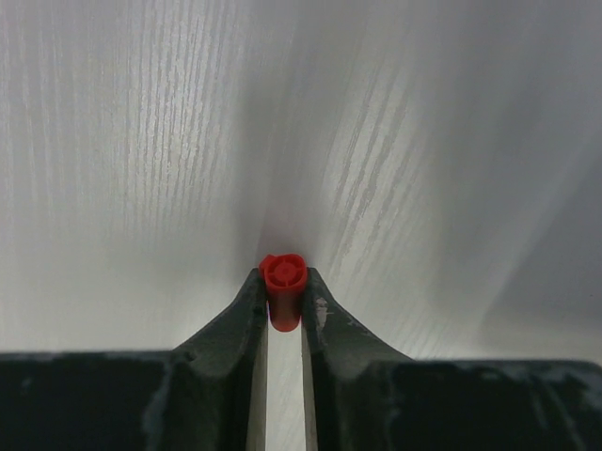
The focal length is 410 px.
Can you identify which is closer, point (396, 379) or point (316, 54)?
point (396, 379)

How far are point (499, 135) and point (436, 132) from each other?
2.1cm

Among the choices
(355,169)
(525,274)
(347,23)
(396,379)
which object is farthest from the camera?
(525,274)

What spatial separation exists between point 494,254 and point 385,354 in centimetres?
9.7

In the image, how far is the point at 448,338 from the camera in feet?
0.567

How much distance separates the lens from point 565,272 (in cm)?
15.9

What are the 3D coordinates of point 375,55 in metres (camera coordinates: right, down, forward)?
(0.022, -0.049, 0.118)

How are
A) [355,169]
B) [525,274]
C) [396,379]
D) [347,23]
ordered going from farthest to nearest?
[525,274] > [355,169] > [347,23] > [396,379]

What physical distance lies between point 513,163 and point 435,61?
45 mm

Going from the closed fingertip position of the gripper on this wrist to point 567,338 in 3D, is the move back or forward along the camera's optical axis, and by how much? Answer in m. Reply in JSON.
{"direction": "forward", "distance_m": 0.027}

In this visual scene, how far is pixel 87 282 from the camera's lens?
15.0 centimetres

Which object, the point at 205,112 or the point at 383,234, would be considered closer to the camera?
the point at 205,112

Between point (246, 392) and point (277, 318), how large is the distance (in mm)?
74

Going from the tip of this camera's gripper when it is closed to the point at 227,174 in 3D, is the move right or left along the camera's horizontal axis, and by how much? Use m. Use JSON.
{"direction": "left", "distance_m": 0.019}

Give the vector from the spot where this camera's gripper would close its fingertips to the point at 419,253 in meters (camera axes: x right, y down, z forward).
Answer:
(0.050, -0.009, 0.002)

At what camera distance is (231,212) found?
140 mm

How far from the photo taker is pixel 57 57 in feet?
0.372

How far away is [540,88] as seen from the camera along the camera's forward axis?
12.5 cm

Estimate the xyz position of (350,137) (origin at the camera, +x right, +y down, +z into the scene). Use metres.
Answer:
(0.016, -0.028, 0.129)

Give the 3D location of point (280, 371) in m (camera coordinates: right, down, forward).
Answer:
(-0.009, 0.064, 0.177)

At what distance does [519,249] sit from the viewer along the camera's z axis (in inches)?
6.02

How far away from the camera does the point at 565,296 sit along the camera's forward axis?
0.165 metres

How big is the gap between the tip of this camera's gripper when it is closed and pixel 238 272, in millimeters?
18

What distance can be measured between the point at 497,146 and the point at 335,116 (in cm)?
5.4

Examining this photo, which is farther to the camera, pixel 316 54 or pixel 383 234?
pixel 383 234

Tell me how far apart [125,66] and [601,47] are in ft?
0.457

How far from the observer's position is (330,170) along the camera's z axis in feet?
0.440
